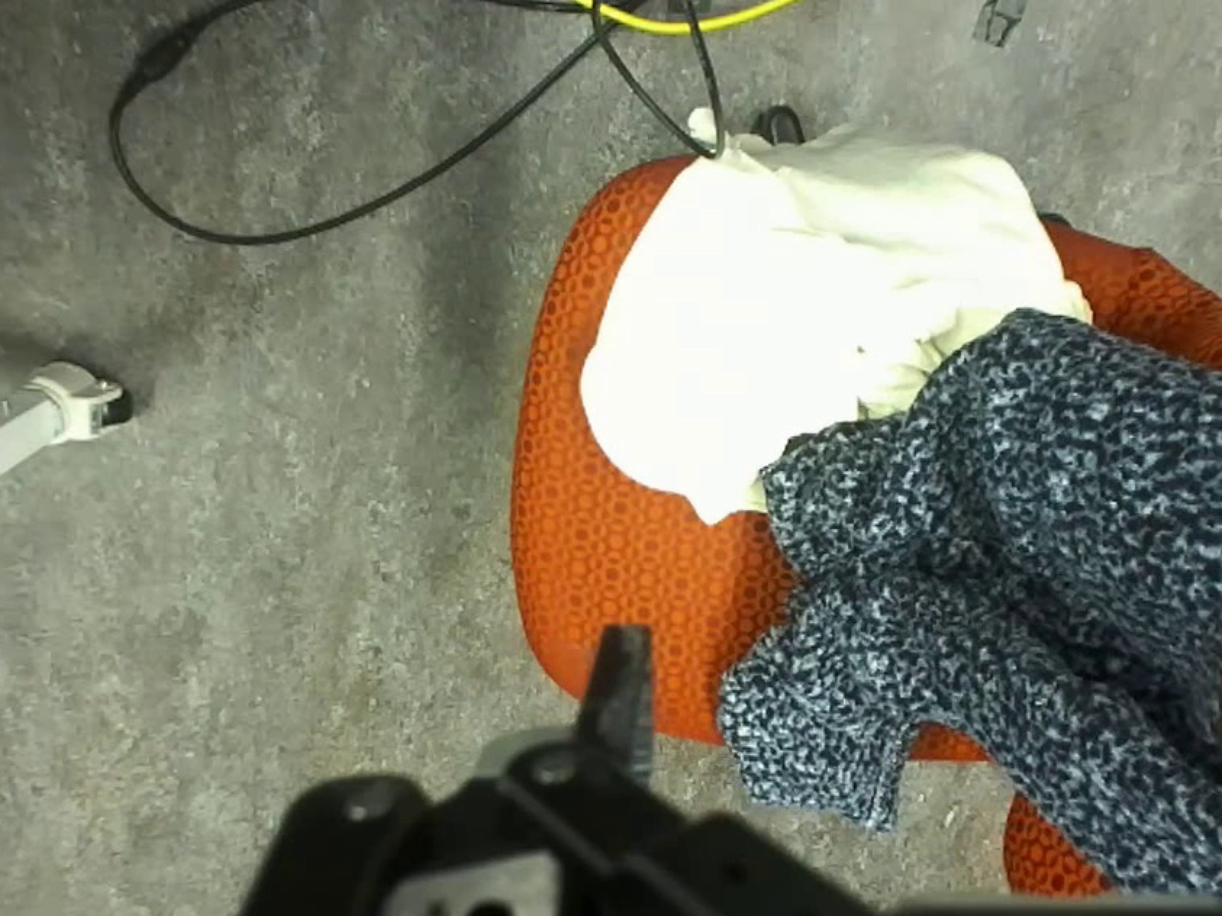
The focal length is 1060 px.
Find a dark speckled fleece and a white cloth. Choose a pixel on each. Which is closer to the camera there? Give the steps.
Dark speckled fleece: pixel (1106, 505), depth ≈ 57.8 cm
White cloth: pixel (842, 251), depth ≈ 72.4 cm
Compare the depths: 57.8 < 72.4
Closer: dark speckled fleece
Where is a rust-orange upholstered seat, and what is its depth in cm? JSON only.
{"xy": [616, 555], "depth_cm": 91.2}
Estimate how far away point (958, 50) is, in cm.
117.2
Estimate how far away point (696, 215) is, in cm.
75.0
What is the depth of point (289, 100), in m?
1.15
